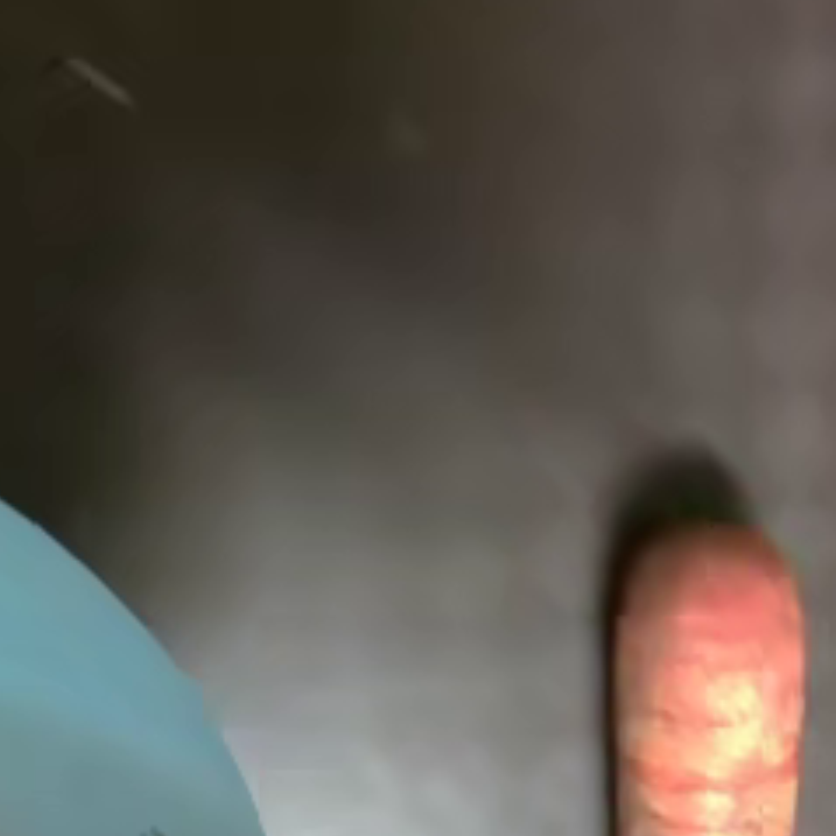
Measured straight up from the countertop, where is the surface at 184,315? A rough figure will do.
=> 0.00 m
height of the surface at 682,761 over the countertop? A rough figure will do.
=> 0.02 m
